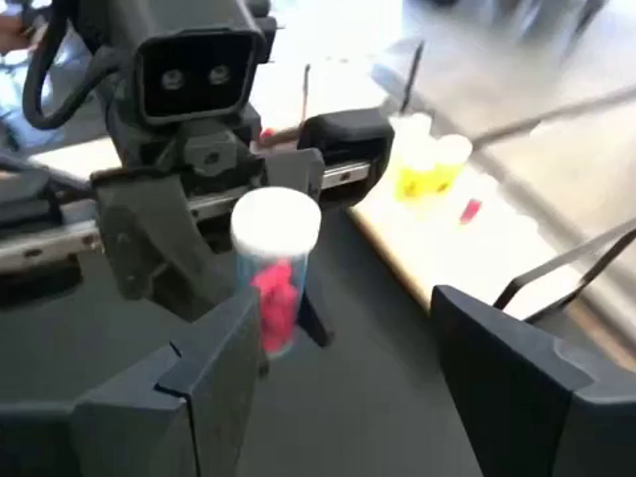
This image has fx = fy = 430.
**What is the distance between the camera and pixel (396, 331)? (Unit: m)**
0.540 m.

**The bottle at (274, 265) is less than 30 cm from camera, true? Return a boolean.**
True

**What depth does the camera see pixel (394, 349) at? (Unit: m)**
0.525 m.

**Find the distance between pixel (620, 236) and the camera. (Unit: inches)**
16.9 in.

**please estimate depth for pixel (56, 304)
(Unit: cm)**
52.8 cm.

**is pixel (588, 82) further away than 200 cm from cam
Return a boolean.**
True

